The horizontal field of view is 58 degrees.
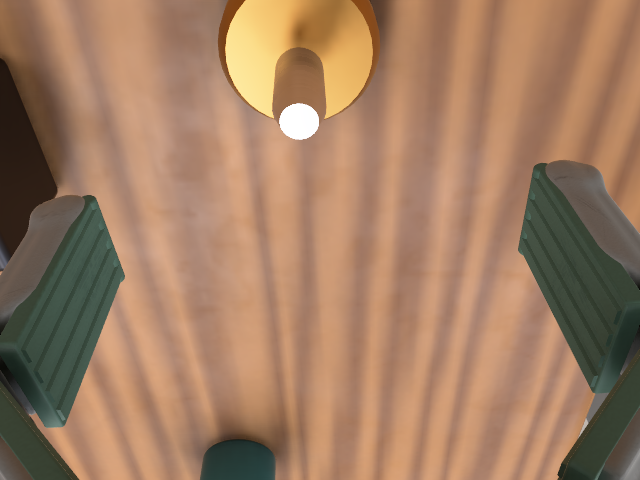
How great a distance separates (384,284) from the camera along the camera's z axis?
380mm

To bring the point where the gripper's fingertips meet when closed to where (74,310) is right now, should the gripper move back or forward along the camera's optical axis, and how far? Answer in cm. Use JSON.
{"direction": "back", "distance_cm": 2.1}

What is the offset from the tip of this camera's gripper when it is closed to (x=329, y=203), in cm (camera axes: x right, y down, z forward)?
(0.6, -1.7, 20.2)

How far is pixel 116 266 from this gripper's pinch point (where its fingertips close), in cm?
4.9

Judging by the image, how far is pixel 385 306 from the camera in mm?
392

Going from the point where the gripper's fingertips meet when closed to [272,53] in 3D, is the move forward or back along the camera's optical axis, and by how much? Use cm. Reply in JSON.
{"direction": "forward", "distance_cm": 11.6}

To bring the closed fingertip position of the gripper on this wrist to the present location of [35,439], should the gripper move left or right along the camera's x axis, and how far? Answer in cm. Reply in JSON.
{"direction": "left", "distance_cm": 3.9}

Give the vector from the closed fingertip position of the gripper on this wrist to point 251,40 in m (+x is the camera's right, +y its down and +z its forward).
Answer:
(-0.028, -0.081, 0.112)

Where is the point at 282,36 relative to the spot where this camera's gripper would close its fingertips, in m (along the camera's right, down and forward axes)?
(-0.015, -0.082, 0.111)

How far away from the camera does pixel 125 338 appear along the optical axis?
1.329 feet

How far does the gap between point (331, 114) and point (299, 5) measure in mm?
51

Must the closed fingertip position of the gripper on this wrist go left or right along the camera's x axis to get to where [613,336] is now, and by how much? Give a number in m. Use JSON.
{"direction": "right", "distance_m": 0.050}

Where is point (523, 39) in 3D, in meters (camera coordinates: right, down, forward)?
(0.098, -0.097, 0.281)

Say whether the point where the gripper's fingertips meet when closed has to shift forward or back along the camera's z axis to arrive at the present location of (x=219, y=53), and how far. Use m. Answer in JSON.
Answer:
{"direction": "forward", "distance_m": 0.122}

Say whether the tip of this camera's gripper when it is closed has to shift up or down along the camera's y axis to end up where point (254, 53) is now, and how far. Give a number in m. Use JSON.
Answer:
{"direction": "up", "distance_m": 0.076}

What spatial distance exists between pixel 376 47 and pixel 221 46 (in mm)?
68

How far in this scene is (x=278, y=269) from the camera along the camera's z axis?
369 mm

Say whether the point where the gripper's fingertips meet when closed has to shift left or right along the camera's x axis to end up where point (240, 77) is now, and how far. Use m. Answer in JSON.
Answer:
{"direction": "left", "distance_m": 0.035}

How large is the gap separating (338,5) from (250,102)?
58 mm

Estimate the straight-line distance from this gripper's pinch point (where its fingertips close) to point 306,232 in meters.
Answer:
0.215
